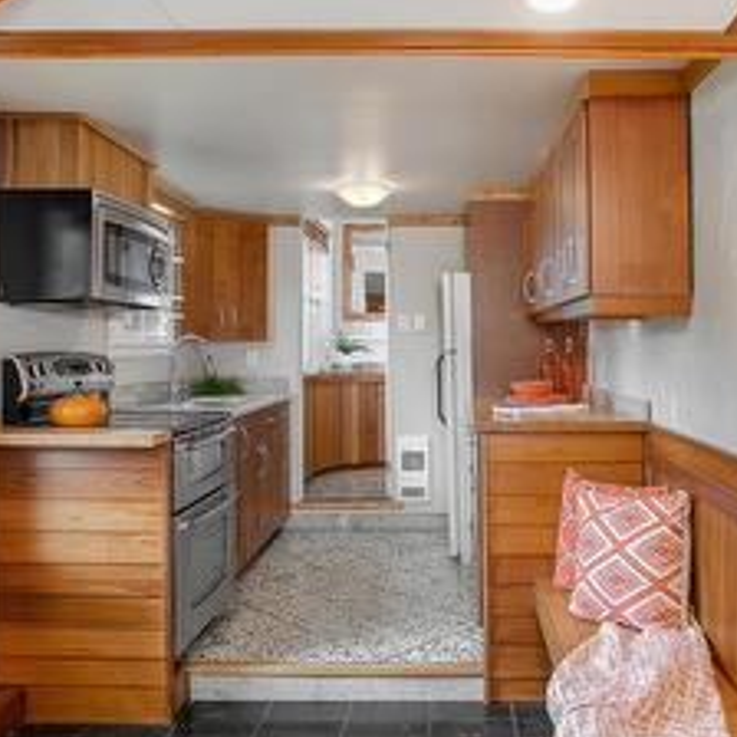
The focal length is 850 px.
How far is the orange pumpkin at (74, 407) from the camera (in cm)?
323.4
